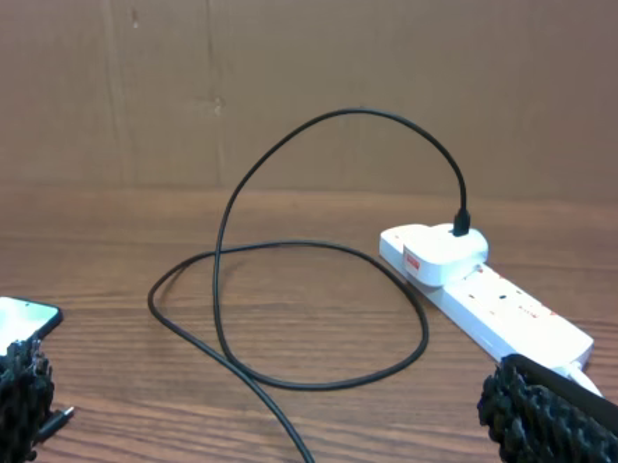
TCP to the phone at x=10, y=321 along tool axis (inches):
9
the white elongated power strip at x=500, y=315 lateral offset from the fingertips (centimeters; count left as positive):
-17
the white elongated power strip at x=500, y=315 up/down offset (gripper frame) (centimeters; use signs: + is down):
14
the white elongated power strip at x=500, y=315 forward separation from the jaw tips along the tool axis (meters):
0.21
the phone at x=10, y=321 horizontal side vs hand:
left
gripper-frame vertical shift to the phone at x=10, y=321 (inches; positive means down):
7
